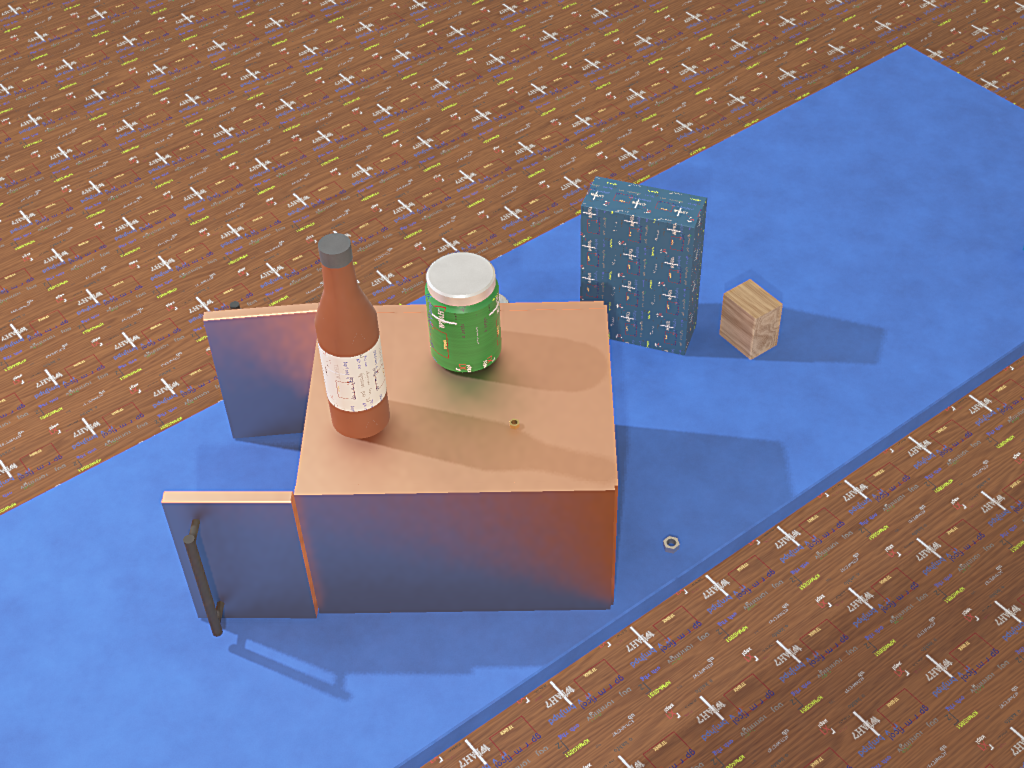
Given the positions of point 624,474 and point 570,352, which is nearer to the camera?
point 570,352

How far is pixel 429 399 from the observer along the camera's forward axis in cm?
147.2

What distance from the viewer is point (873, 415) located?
170.7 cm

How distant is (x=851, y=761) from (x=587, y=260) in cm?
101.5

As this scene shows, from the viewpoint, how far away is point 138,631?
4.985 ft

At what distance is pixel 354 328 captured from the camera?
1335mm

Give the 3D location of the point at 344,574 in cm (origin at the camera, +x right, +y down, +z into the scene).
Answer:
(-17.4, 19.8, 147.8)

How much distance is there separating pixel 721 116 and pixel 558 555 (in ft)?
7.324

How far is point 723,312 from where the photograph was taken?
5.845 feet

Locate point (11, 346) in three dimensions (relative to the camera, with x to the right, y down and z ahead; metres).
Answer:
(-1.048, -0.079, 2.976)

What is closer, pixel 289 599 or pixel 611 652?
pixel 289 599

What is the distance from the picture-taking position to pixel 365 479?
1399 mm

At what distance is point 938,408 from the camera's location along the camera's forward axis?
68.30 inches

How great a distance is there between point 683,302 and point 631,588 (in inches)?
14.88

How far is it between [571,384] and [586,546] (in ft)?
0.556

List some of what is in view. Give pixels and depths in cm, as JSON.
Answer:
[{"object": "jar", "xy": [463, 312], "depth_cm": 143.0}, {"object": "bottle", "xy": [349, 345], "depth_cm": 134.4}]

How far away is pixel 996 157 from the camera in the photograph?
2.052 metres

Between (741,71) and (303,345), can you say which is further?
(741,71)
